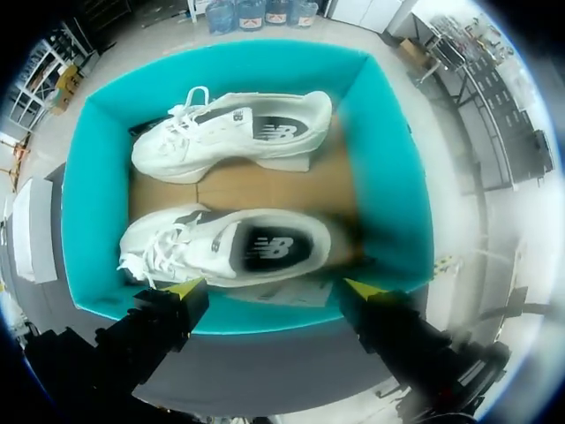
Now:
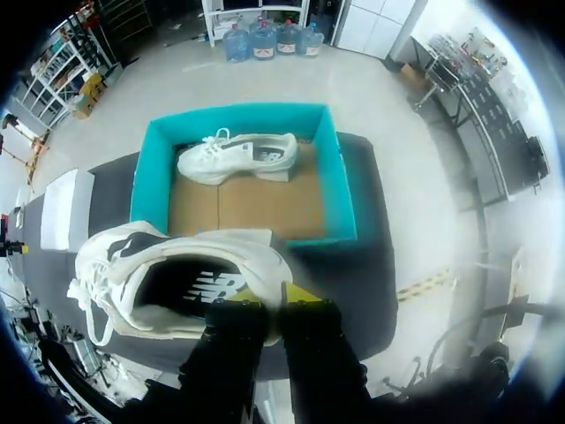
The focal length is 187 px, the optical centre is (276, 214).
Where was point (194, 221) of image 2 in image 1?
hidden
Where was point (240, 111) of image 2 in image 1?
[228, 58]
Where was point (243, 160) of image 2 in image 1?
[235, 140]
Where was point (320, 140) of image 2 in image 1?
[355, 107]
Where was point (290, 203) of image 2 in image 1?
[313, 206]
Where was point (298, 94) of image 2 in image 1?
hidden
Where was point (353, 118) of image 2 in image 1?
hidden
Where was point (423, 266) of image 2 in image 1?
hidden
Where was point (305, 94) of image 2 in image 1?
hidden
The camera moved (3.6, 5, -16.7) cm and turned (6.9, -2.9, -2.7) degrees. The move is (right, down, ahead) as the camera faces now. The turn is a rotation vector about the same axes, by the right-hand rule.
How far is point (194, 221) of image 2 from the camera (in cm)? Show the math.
Match in image 1: hidden, so can't triangulate
Estimated depth ≈ 42.6 cm
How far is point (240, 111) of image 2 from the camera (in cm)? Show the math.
Match in image 1: (228, 58)
Lens distortion: too large to triangulate
Estimated depth ≈ 34.9 cm
